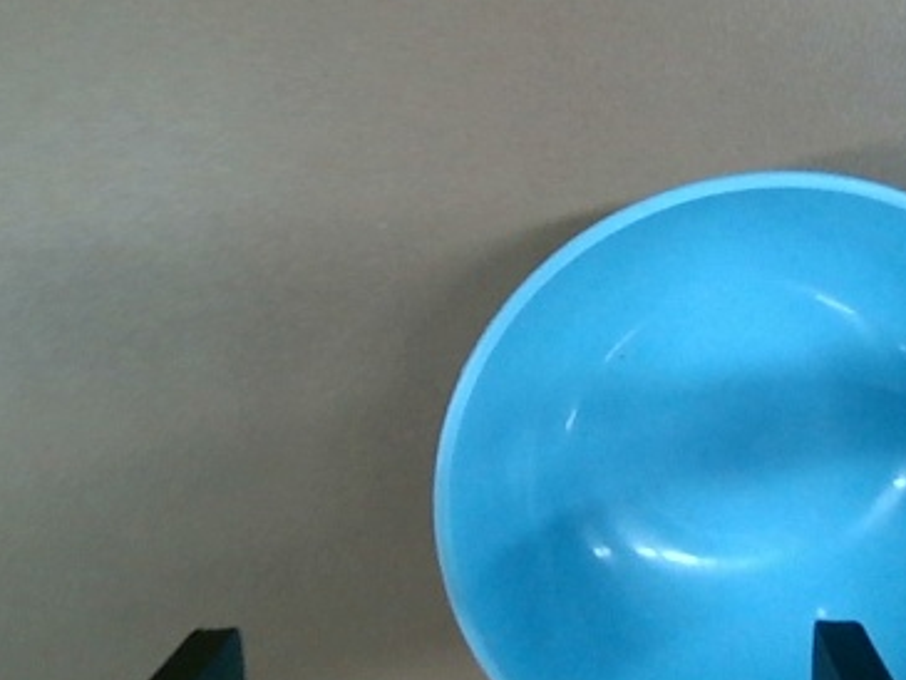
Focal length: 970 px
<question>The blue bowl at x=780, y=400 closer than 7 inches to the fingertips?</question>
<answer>yes</answer>
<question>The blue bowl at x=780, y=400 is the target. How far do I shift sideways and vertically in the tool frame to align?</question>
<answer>2.3 inches to the right and 1.0 inches up</answer>
